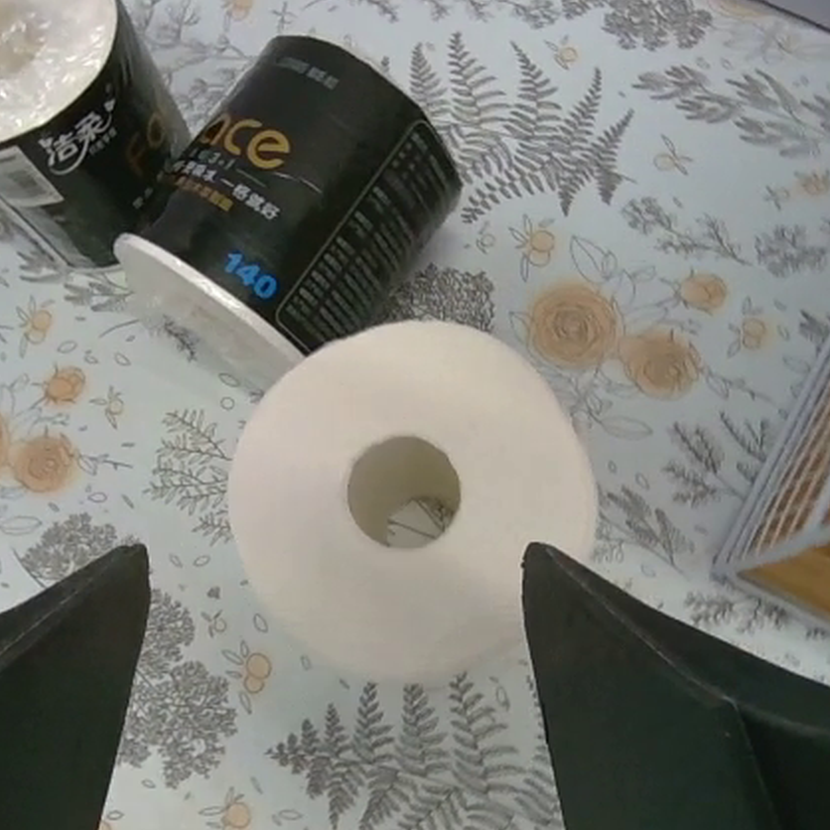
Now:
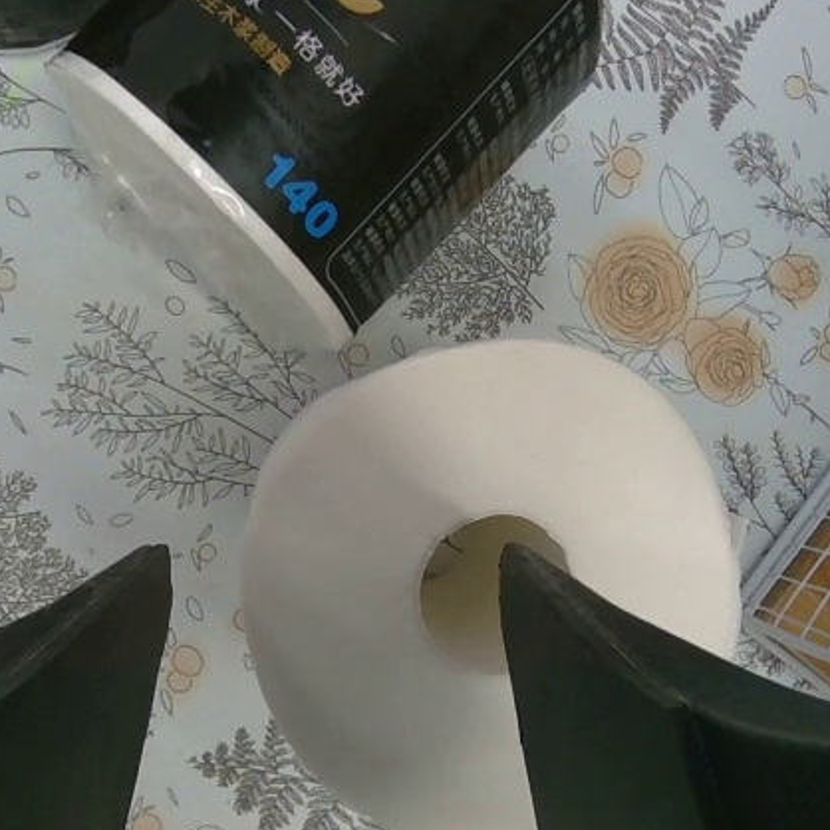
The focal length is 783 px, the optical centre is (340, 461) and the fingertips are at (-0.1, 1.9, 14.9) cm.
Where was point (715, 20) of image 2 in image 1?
[588, 135]
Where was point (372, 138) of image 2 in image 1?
[287, 233]
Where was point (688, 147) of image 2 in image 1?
[588, 221]
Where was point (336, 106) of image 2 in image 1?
[262, 220]
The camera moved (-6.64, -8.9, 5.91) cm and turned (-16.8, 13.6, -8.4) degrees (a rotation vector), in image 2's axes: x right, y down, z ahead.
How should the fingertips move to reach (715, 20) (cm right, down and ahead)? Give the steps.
Same point in image 1: (588, 135)
Lens distortion: small
With the camera's turn undone = (588, 135) rotated by (16.8, -13.6, 8.4) degrees = (487, -117)
Parallax in x = 487 - 715 = -228 px
Pixels from centre = 487 - 340 = 147 px
Depth = (focal length * move right - pixels from centre * move ahead) / parallax = (783 * (-6.64) - 147 * 5.91) / (-228) = (-5199.12 - 868.77) / (-228) = -6067.89 / (-228) = 26.6 cm
Right of the camera ≈ 13.0 cm
Down from the camera ≈ -15.2 cm
From the fingertips = (right, down, depth) - fingertips = (13.0, -15.2, 26.6) - (-0.1, 1.9, 14.9) = (13.1, -17.1, 11.7) cm
Between the fingers? no
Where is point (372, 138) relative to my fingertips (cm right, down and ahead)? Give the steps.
Same point in image 1: (287, 233)
Lens distortion: small
With the camera's turn undone = (287, 233) rotated by (16.8, -13.6, 8.4) degrees = (131, -88)
Parallax in x = 131 - 372 = -241 px
Pixels from centre = 131 - 340 = -209 px
Depth = (focal length * move right - pixels from centre * move ahead) / parallax = (783 * (-6.64) - (-209) * 5.91) / (-241) = (-5199.12 - (-1235.19)) / (-241) = -3963.93 / (-241) = 16.4 cm
Right of the camera = (x - centre x) * depth / focal length = (372 - 340) * 16.4 / 783 = 0.7 cm
Down from the camera = (y - centre y) * depth / focal length = (138 - 461) * 16.4 / 783 = -6.8 cm
From the fingertips = (right, down, depth) - fingertips = (0.7, -6.8, 16.4) - (-0.1, 1.9, 14.9) = (0.8, -8.7, 1.5) cm
Between the fingers? no
